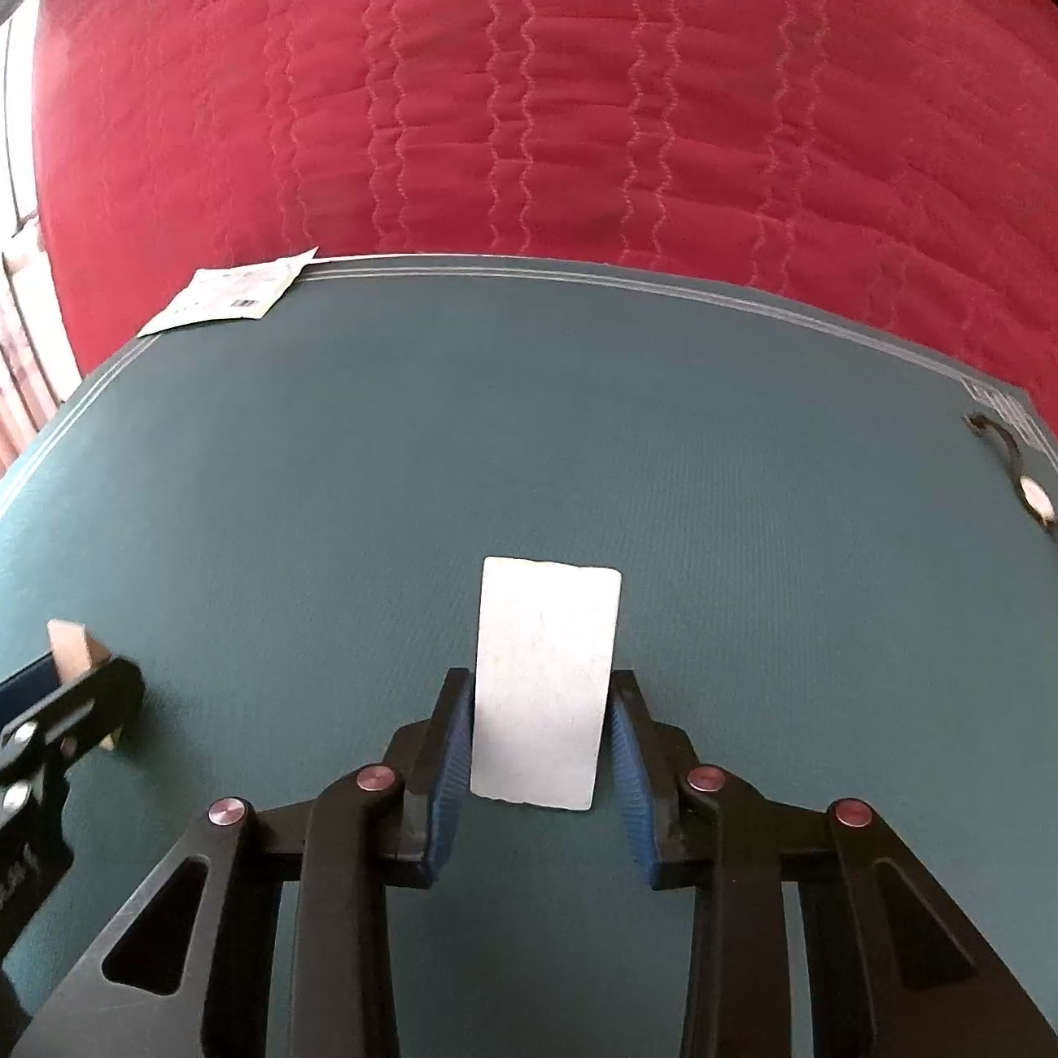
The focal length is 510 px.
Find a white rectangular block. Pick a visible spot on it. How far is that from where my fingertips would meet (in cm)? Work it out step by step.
Where the fingertips would meet: pixel (540, 693), depth ~ 12.9 cm
White rectangular block: pixel (546, 630), depth ~ 10.8 cm
Forward = object depth - fingertip depth = 10.8 - 12.9 = -2.1 cm
Right of the fingertips ~ 0.1 cm
Down from the fingertips ~ -2.0 cm
Distance = sqrt(forward**2 + right**2 + down**2) = sqrt((-2.1)**2 + 0.1**2 + (-2.0)**2) = 2.9 cm
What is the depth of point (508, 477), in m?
0.182
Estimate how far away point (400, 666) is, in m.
0.137
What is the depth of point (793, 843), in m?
0.063
